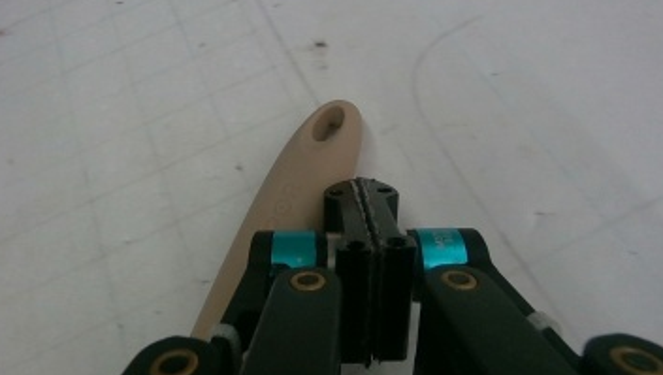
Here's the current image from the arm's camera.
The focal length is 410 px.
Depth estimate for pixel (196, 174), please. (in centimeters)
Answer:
Approx. 12.6 centimeters.
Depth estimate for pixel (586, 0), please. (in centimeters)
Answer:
Approx. 13.9 centimeters.
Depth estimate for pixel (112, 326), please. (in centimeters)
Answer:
Approx. 10.8 centimeters.
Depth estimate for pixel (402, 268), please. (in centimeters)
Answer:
Approx. 7.2 centimeters.
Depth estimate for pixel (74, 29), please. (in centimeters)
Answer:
Approx. 16.1 centimeters.
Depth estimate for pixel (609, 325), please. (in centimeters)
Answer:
Approx. 9.7 centimeters.
